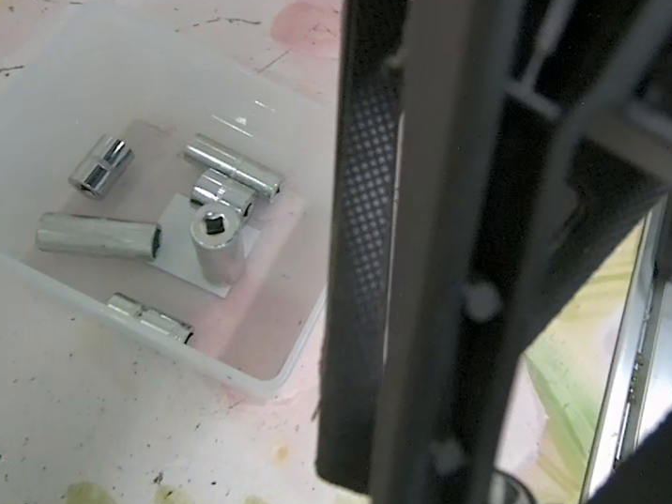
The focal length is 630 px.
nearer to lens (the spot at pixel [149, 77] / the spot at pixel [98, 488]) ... The spot at pixel [98, 488].
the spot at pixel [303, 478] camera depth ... 11.6 inches.
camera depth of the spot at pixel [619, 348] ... 12.6 inches.
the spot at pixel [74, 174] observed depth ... 12.7 inches.
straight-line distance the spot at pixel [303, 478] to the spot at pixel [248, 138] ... 6.4 inches.
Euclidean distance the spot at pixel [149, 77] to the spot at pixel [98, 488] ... 7.4 inches.
